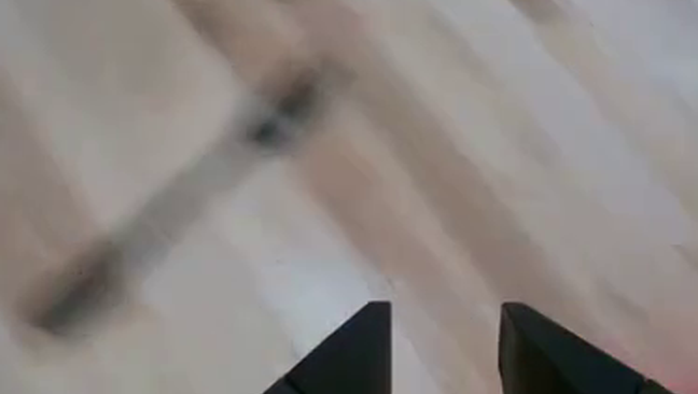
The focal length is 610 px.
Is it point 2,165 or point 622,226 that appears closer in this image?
point 2,165

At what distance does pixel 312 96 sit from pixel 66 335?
0.158 m

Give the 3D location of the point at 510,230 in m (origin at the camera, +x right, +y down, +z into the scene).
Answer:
(0.081, 0.017, 0.299)

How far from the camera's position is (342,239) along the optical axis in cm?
28.2

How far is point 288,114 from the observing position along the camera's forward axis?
0.307 metres

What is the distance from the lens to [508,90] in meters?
0.338

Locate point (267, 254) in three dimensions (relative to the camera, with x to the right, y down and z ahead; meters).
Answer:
(-0.036, 0.026, 0.273)

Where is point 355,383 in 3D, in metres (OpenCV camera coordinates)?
(0.001, 0.023, 0.073)

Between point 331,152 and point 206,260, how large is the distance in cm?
8.1

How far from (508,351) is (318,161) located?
210mm

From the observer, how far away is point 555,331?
0.090 metres

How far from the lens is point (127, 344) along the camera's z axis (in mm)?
247

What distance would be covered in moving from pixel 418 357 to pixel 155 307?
114 mm

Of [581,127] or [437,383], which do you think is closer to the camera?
[437,383]

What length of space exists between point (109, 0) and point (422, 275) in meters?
0.210

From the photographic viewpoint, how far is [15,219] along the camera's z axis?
0.262 m

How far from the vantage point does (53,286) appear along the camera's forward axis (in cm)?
25.2

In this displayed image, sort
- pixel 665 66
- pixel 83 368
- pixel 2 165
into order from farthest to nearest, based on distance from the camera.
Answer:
pixel 665 66, pixel 2 165, pixel 83 368

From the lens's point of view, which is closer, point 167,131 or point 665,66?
point 167,131

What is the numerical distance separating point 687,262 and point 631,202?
42 millimetres

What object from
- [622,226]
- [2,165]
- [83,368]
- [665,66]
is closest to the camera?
[83,368]

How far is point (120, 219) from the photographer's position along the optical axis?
0.270 metres

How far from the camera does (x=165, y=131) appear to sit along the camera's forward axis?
0.292m
